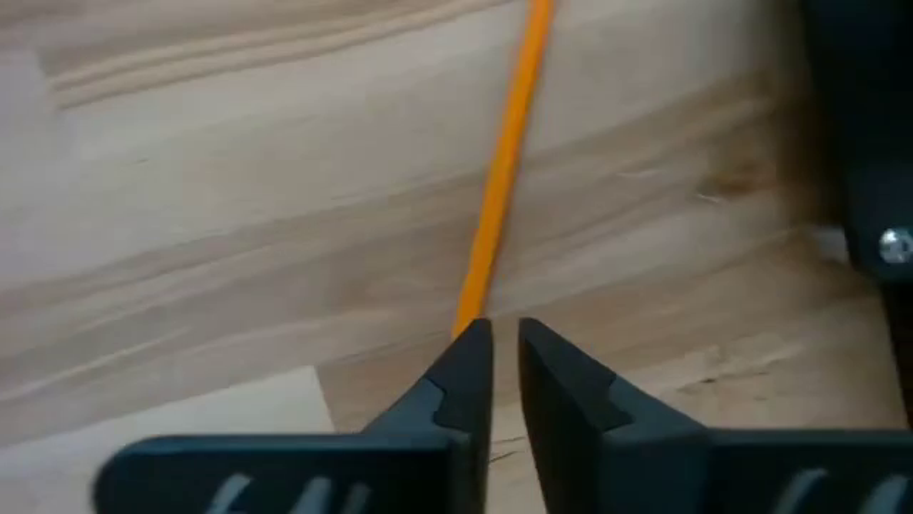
1. am I lined up on the orange pencil seen at (498,186) to within 5 centimeters
Options: No | Yes
Yes
2. If the gripper moves 3.1 centimeters in the direction it points, is it still short of the orange pencil seen at (498,186), or not?
Options: No | Yes
Yes
